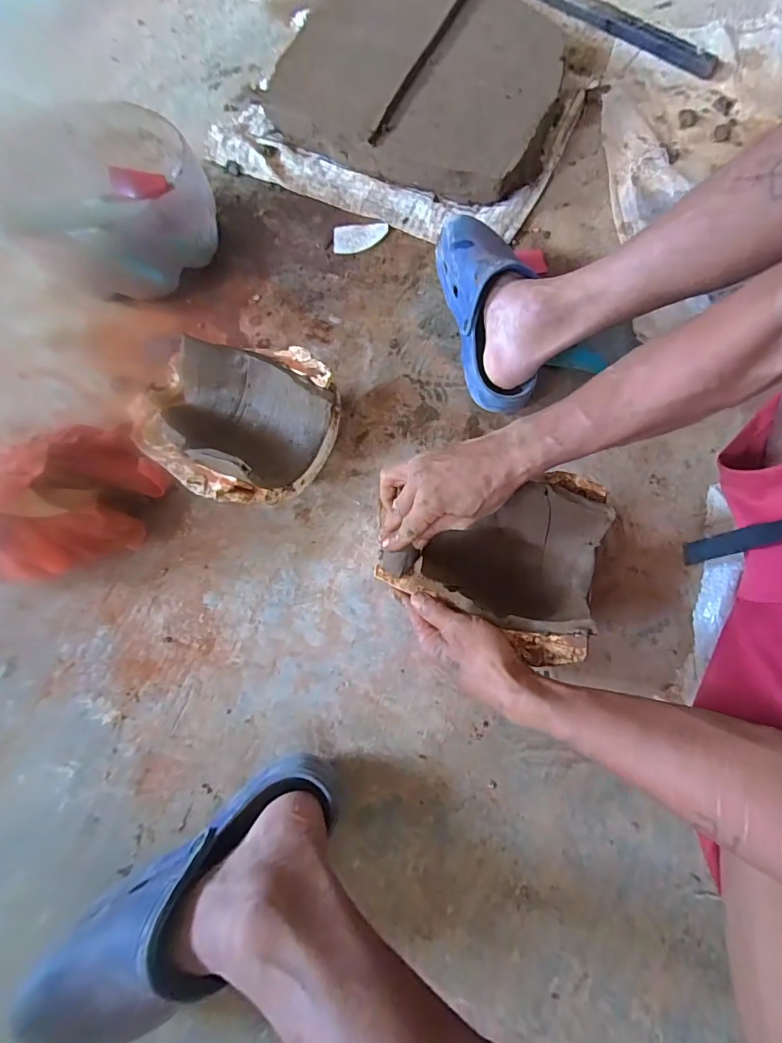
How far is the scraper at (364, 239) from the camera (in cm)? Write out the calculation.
Endpoints: (332, 239), (387, 235)
Real span ≈ 8.4 cm
Span in the image = √((387 − 332)² + (239 − 235)²) = 55 px
Focal length ≈ 450 px
Depth = focal length × real span / span in the image = 450 × 8.4 / 55 = 68.7 cm
